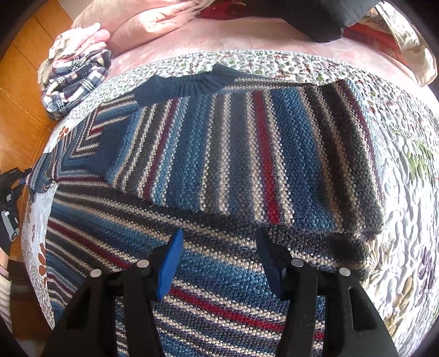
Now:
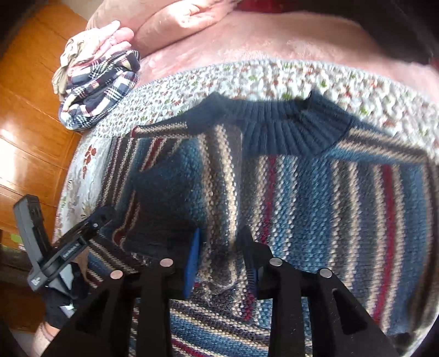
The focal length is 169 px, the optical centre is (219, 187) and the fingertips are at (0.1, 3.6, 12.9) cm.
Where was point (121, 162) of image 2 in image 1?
[87, 131]
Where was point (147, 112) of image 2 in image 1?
[111, 94]
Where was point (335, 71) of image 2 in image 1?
[245, 53]
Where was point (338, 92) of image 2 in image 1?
[242, 65]
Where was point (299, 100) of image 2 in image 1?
[207, 72]
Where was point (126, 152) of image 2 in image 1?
[91, 124]
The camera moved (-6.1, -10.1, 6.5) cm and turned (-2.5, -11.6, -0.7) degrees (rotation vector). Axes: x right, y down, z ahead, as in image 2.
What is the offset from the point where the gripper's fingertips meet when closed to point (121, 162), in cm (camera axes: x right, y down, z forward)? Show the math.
In image 1: (87, 131)
Lens distortion: too large to triangulate
Depth by eye ≈ 22.7 cm
Right of the camera ≈ -15.1 cm
Down from the camera ≈ -3.9 cm
From the fingertips = (right, down, depth) − fingertips = (-15.1, -3.9, 22.7) − (0.1, 3.6, 12.9) = (-15.2, -7.5, 9.8) cm
If I closed now, would that point be between the fingertips? no
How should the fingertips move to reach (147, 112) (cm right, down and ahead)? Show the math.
In image 1: (111, 94)
Lens distortion: too large to triangulate
Depth by eye ≈ 27.4 cm
Right of the camera ≈ -13.7 cm
Down from the camera ≈ -14.1 cm
From the fingertips = (right, down, depth) − fingertips = (-13.7, -14.1, 27.4) − (0.1, 3.6, 12.9) = (-13.8, -17.7, 14.5) cm
If I closed now, would that point be between the fingertips? no
